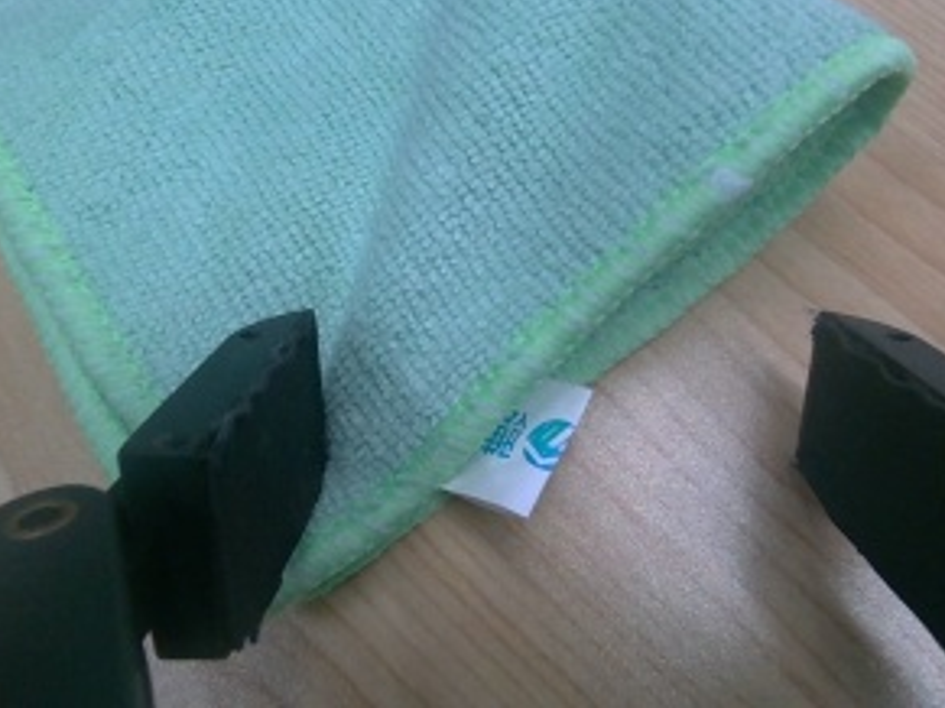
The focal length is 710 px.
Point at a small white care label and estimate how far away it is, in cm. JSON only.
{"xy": [504, 475], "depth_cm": 9.3}
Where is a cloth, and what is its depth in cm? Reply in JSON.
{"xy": [453, 134], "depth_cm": 10.3}
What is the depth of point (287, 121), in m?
0.113
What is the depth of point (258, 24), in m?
0.123
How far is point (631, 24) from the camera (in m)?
0.099
